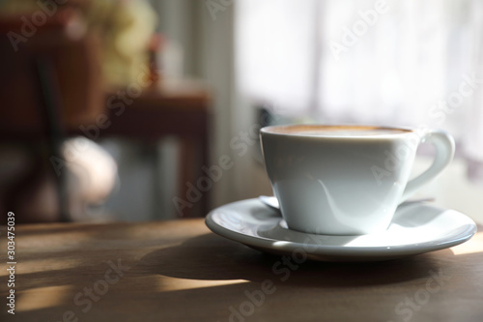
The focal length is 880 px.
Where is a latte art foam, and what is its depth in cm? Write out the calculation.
Location: (337, 131)
Edge pixels: (268, 131), (411, 131)
Size in the image = 411 − 268 = 143 px
Actual size ≈ 9.0 cm
Distance from the camera = focal length × actual size / size in the image = 880 × 9.0 / 143 = 55.4 cm
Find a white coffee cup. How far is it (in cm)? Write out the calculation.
Location: (347, 173)
Edge pixels: (269, 179), (451, 160)
Size in the image = √((451 − 269)² + (179 − 160)²) = 183 px
Actual size ≈ 10.1 cm
Distance from the camera = focal length × actual size / size in the image = 880 × 10.1 / 183 = 48.6 cm
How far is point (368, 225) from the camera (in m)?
0.493
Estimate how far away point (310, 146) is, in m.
0.476
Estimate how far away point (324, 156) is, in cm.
47.6
